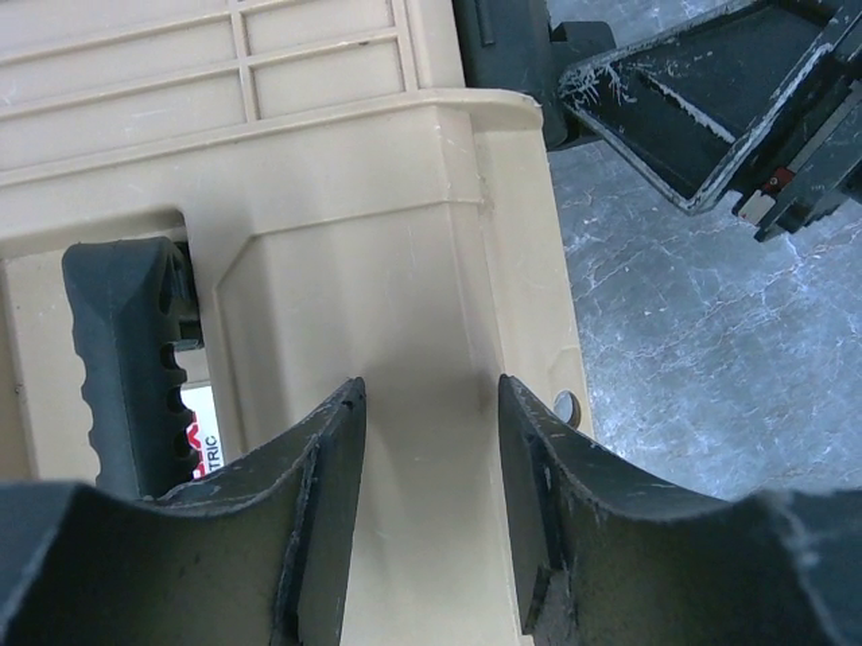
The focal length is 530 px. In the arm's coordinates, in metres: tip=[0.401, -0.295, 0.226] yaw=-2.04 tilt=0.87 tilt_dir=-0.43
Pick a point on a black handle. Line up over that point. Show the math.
Black handle: at (129, 288)
Spot straight below the gripper: (431, 394)
Error right in the picture: about -0.067 m
Error up in the picture: about 0.028 m
Picture right, in the arm's axes = (cos(yaw), sin(yaw)) = (cos(-2.04), sin(-2.04)) = (-0.452, -0.892)
Picture up, in the arm's axes = (-sin(yaw), cos(yaw)) = (0.892, -0.452)
Move = error right * picture right + error up * picture up = -0.067 * (-0.452, -0.892) + 0.028 * (0.892, -0.452) = (0.055, 0.047) m
New position = tip + move = (0.401, -0.295) + (0.055, 0.047) = (0.456, -0.248) m
Distance to move = sqrt(0.055^2 + 0.047^2) = 0.072 m
Lined up before the move (within 0.02 m)? 0.072 >= 0.02, so no
